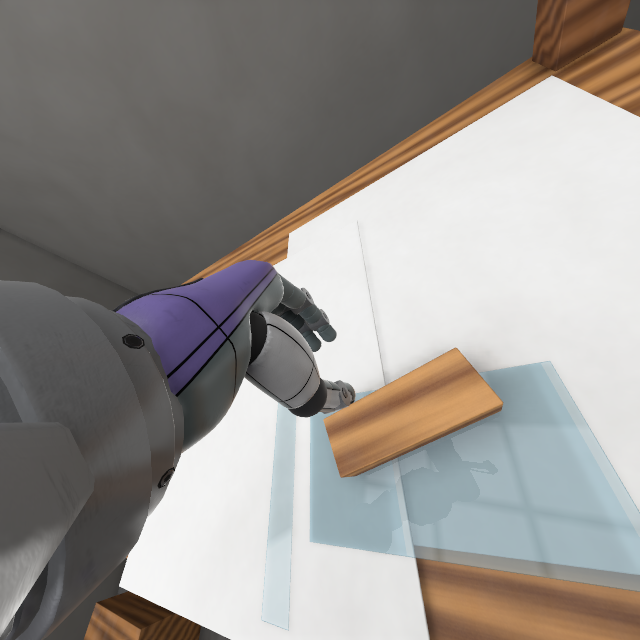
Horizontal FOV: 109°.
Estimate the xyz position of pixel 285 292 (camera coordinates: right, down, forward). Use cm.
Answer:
(-2.3, -1.8, 15.0)

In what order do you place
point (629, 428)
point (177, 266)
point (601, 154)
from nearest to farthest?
point (629, 428)
point (601, 154)
point (177, 266)

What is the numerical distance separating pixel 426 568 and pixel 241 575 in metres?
0.298

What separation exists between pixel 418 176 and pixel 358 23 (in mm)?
790

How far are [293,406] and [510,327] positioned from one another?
360mm

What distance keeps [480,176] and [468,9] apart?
91.7 cm

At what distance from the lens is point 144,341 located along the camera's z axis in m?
0.054

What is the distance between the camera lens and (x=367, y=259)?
542 millimetres

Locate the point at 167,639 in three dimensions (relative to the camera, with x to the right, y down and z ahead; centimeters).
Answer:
(-66.0, 138.3, 99.2)

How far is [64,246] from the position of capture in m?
1.662

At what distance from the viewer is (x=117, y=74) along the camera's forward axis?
945 mm

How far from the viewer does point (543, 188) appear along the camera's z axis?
39.0 cm

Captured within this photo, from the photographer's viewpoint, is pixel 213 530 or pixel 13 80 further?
pixel 13 80

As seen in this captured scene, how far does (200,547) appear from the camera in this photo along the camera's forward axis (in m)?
0.434

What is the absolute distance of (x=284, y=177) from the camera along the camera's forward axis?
1292mm

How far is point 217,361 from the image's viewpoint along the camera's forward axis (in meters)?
0.063

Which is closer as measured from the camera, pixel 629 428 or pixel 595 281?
pixel 629 428

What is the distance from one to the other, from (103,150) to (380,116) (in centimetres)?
139.3

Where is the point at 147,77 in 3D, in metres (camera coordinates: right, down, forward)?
(-0.718, -1.009, 0.954)

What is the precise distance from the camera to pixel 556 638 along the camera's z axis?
205 mm

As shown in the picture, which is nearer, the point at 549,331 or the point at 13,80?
the point at 549,331

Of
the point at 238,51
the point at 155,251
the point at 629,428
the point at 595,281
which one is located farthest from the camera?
the point at 155,251

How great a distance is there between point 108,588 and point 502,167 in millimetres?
2812
